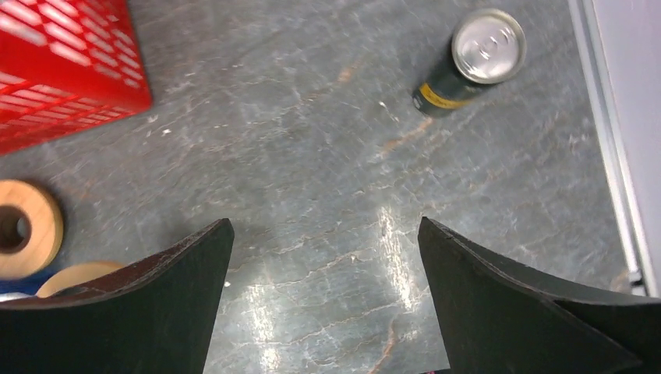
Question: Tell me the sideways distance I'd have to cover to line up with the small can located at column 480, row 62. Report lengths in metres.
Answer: Right 0.117 metres

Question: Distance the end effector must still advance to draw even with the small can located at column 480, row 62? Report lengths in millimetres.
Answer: 149 millimetres

